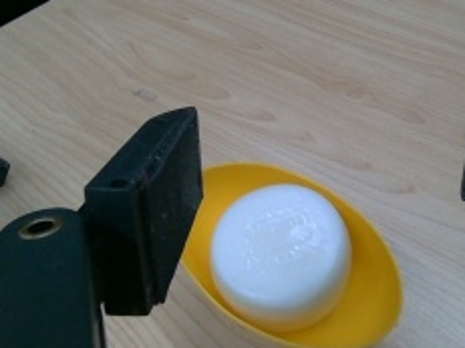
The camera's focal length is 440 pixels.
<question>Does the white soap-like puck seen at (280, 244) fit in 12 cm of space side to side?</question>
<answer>yes</answer>
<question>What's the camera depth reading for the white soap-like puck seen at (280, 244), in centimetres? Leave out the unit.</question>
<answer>19.5</answer>
